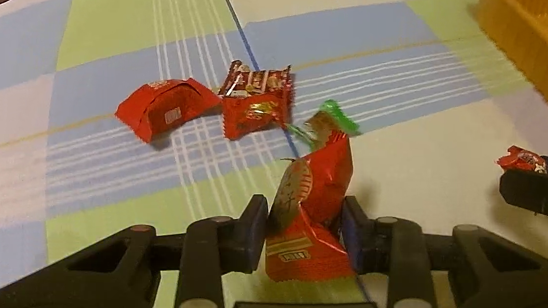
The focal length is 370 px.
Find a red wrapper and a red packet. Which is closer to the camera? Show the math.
Red wrapper: pixel (158, 106), depth: about 23.3 cm
Red packet: pixel (303, 250), depth: about 13.4 cm
Compare the depths: 13.4 < 23.3
Closer: red packet
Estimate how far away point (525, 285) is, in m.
0.060
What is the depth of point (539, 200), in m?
0.144
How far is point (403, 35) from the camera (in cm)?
33.5
